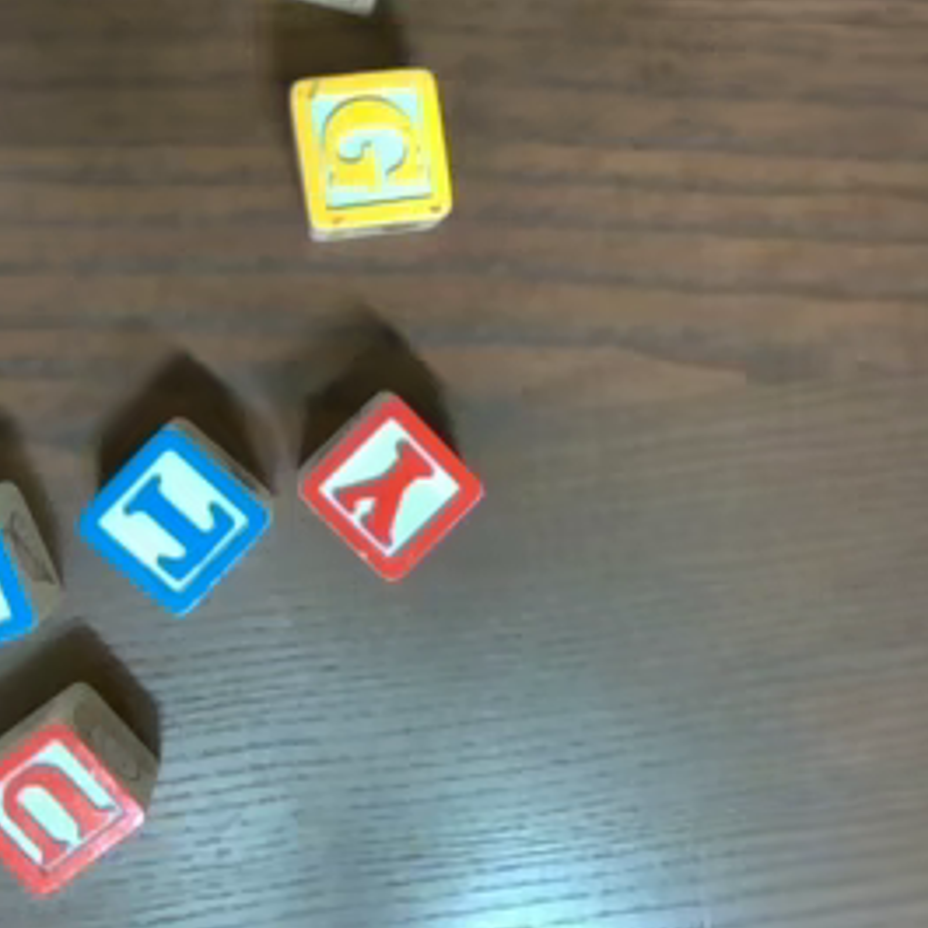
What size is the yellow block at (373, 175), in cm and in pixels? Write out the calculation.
True size ≈ 3.1 cm
Edges: (362, 76), (380, 233)
Size in pixels = √((380 − 362)² + (233 − 76)²) = 158 px
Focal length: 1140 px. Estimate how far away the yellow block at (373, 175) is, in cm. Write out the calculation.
Distance from the camera = focal length × true size ÷ size in pixels = 1140 × 3.1 ÷ 158 = 22.4 cm
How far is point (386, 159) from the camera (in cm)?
23.7
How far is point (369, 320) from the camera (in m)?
0.27
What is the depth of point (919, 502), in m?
0.31
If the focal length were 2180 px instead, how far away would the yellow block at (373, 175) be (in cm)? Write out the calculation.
Distance from the camera = focal length × true size ÷ size in pixels = 2180 × 3.1 ÷ 158 = 42.8 cm
